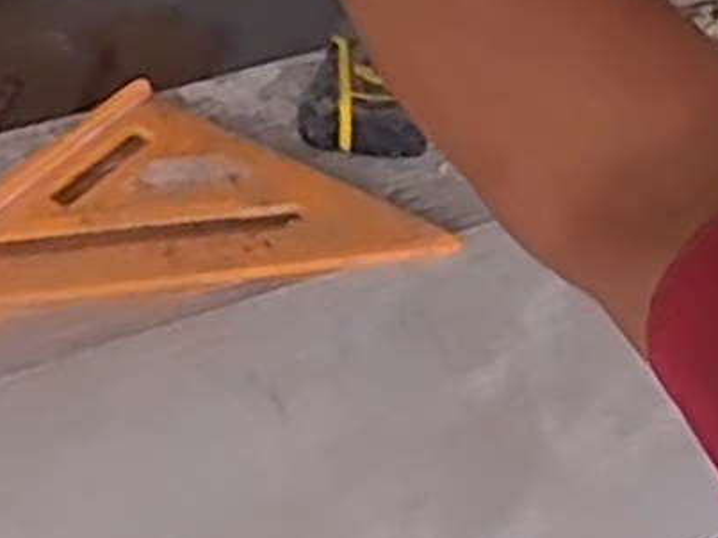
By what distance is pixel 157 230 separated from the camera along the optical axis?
57.3 centimetres

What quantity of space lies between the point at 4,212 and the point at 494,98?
28.4 centimetres

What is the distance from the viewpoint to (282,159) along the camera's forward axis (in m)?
0.611

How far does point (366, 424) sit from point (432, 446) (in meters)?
0.050

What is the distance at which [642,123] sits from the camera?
341 millimetres

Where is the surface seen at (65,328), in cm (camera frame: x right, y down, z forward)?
(-12.0, 2.4, 53.7)

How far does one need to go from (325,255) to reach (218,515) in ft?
0.532

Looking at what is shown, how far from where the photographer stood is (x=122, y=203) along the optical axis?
22.90 inches

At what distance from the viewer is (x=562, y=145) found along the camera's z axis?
355 mm

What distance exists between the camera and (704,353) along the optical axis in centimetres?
31.3

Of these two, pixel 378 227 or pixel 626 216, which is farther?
pixel 378 227

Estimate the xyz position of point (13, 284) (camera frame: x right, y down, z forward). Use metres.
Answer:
(-0.145, 0.006, 0.549)

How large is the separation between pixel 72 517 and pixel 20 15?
1.742 metres

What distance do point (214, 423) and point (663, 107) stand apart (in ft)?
1.058

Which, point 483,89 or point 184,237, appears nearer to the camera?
point 483,89

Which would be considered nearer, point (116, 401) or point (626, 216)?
point (626, 216)

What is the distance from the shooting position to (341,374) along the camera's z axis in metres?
0.615

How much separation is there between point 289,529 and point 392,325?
0.475ft

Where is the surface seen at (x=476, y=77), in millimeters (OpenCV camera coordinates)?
(33, -54, 365)

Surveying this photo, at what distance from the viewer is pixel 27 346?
0.531m

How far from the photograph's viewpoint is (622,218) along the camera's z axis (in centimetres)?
35.0
